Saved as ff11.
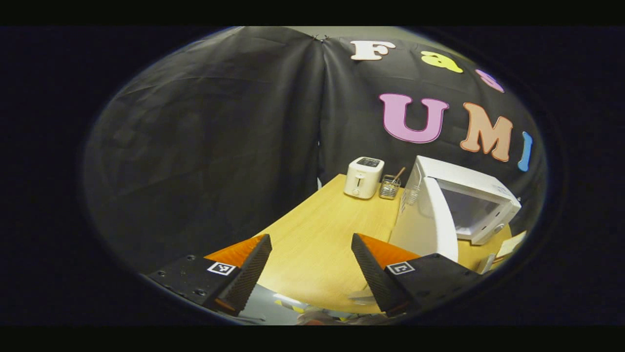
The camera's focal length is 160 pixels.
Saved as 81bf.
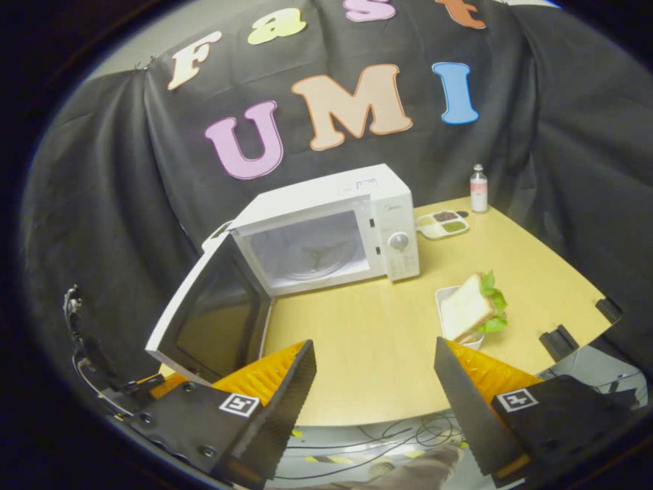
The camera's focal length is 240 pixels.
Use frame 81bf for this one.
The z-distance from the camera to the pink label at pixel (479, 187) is 66 cm.
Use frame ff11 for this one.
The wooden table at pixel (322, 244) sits 38 cm from the camera.
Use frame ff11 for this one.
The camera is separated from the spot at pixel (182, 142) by 36 cm.
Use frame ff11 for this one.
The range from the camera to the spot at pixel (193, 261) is 6 cm.
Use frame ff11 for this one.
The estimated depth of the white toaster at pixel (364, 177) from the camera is 55 cm.
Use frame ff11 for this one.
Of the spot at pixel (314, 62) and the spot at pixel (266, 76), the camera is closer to the spot at pixel (266, 76).
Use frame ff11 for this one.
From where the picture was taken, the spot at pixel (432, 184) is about 25 cm away.
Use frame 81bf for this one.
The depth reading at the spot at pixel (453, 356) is 10 cm.
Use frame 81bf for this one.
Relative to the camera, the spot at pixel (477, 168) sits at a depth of 64 cm.
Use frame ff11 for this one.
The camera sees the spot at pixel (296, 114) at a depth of 68 cm.
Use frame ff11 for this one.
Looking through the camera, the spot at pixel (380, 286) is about 6 cm away.
